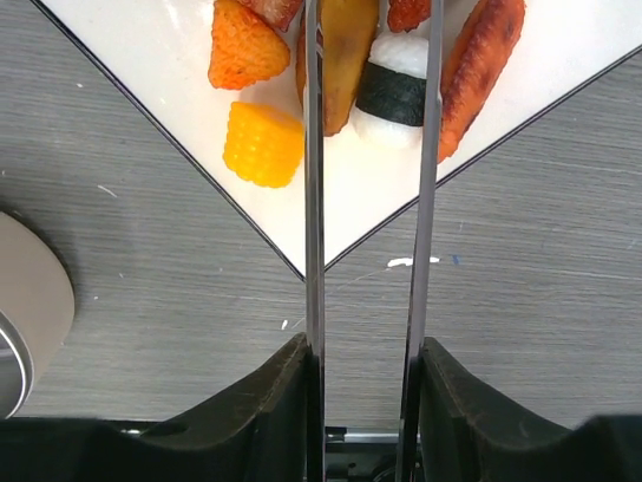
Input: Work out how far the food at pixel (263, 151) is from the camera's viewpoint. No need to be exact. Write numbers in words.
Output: nineteen centimetres
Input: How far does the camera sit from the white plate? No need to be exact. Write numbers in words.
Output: nineteen centimetres
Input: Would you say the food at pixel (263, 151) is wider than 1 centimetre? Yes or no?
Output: yes
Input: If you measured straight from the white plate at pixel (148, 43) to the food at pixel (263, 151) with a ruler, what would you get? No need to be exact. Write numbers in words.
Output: six centimetres
